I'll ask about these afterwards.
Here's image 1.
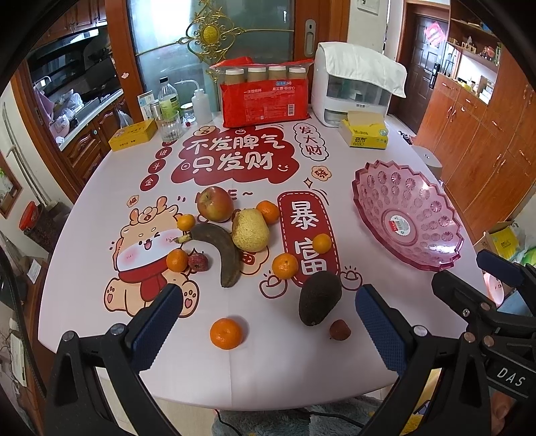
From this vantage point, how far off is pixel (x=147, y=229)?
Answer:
384 millimeters.
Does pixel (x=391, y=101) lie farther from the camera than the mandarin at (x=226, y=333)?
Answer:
Yes.
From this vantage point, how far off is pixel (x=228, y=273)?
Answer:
309 millimeters.
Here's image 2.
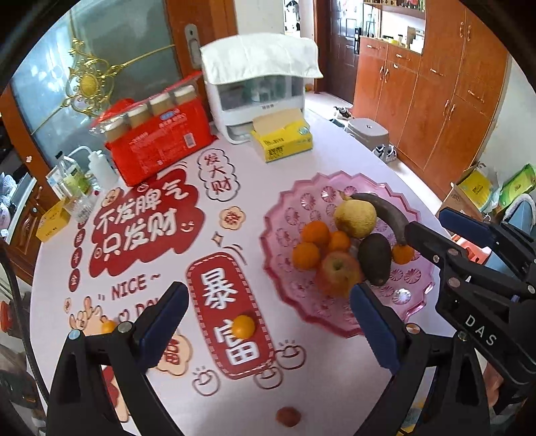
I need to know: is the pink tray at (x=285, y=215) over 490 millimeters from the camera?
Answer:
No.
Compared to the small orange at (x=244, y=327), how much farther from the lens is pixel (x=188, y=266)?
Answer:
88 millimeters.
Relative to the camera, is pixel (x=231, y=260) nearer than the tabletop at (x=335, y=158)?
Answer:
Yes.
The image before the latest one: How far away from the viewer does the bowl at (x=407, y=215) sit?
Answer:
395 millimeters.
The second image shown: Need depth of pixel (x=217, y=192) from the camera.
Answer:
441 millimeters.
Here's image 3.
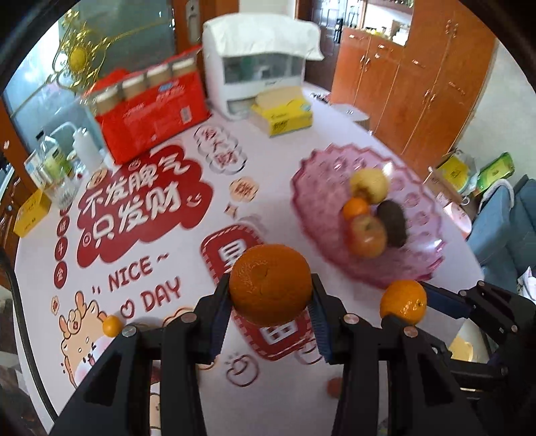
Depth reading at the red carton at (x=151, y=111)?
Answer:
371 millimeters.
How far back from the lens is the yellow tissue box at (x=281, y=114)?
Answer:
434 millimeters.
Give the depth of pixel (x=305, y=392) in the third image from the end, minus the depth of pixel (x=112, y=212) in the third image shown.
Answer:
-120 millimeters.
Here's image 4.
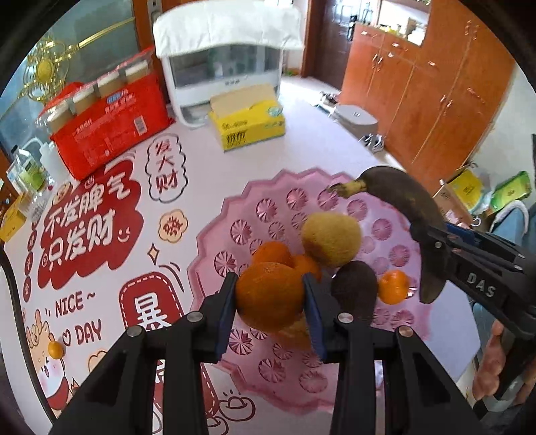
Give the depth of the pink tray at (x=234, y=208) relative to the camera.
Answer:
232 millimeters.
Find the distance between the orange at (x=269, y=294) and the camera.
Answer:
94 millimeters.
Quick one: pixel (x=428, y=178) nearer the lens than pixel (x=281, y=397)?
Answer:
No.
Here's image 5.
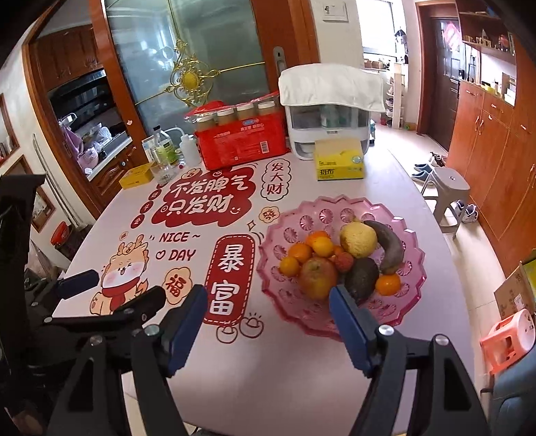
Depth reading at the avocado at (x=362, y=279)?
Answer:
286 millimeters.
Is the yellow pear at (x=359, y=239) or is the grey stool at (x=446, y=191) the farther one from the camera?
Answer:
The grey stool.
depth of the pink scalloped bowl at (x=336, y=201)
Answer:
402 millimeters.
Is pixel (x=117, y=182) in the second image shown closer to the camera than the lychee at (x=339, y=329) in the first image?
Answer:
No.
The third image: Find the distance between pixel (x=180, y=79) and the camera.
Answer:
368 millimeters.
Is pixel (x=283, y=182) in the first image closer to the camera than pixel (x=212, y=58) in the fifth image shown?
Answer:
Yes.
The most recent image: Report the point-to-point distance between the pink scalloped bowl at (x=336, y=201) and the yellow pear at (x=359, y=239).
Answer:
111 millimeters.
